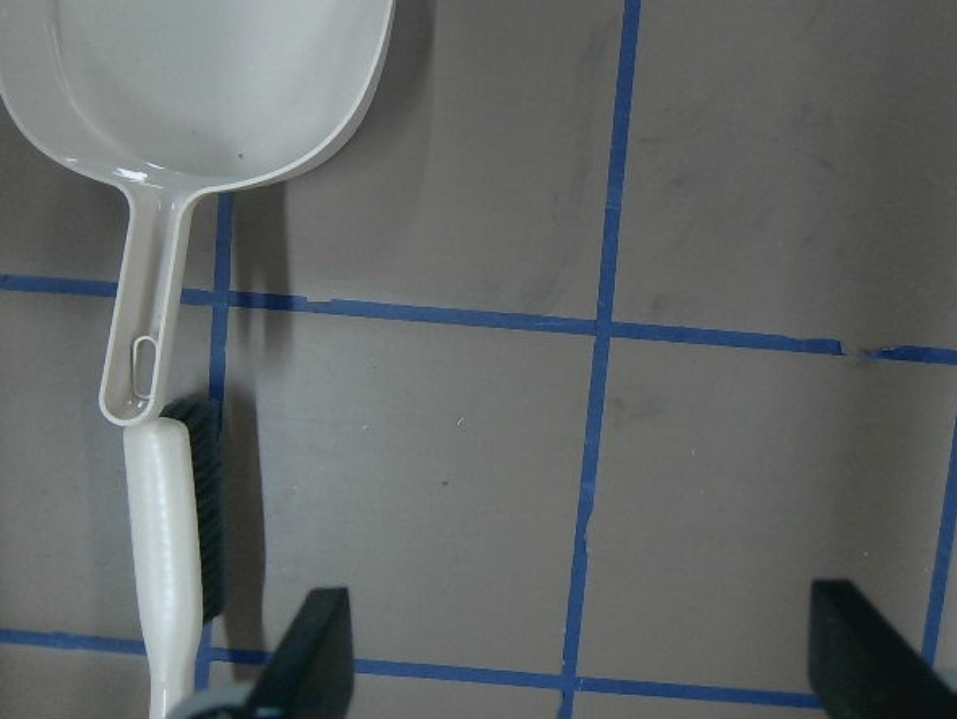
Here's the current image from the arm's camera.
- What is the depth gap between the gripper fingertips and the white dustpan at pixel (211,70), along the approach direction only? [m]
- It's 0.327 m.
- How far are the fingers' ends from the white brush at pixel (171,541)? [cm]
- It measures 35.9 cm.
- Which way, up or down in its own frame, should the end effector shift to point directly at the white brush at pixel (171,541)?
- Move the gripper down.
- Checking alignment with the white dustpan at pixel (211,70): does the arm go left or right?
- Pretty sure it's left.
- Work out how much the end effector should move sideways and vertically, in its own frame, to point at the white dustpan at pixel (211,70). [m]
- Go 0.207 m left and 0.191 m up.
